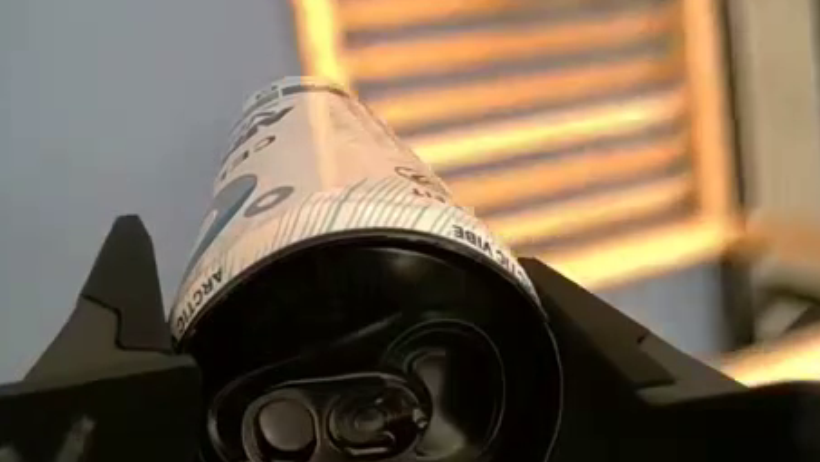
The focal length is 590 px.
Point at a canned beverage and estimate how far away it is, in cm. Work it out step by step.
Position in the image: (359, 321)
Edges: (178, 293), (534, 293)
Span in pixels = 534 - 178 = 356 px
Actual span ≈ 4.9 cm
Distance from the camera = focal length * actual span / span in pixels = 590 * 4.9 / 356 = 8.1 cm
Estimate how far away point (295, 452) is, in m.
0.080
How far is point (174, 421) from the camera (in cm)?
6.2
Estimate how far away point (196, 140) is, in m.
0.287
